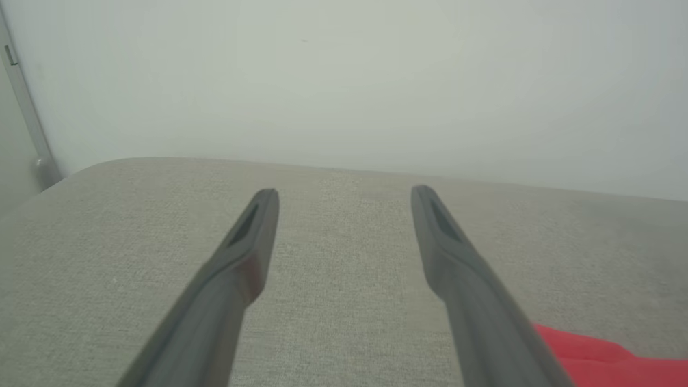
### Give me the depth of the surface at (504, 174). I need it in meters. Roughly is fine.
Roughly 0.70 m.

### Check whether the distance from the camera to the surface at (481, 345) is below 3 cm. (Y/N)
N

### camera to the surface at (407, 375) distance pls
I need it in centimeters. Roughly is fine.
24 cm, roughly.

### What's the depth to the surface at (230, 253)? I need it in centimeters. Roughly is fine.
Estimated at 8 cm.

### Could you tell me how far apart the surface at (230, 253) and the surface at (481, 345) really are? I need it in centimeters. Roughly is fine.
It's about 6 cm.

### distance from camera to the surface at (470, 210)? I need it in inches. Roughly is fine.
That's 17 in.

